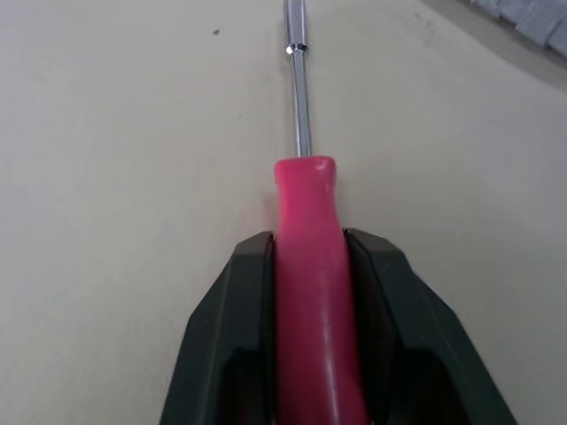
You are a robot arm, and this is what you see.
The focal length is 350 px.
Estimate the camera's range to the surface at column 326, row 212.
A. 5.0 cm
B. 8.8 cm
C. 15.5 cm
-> B. 8.8 cm
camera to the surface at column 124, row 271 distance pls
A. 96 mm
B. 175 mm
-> A. 96 mm
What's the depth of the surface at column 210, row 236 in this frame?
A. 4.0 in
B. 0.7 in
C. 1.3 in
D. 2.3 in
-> A. 4.0 in
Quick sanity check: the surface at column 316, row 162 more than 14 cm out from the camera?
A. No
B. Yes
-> A. No
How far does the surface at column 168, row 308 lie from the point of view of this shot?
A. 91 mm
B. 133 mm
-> A. 91 mm
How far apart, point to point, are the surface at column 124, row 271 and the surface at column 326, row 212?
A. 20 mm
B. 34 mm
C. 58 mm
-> C. 58 mm
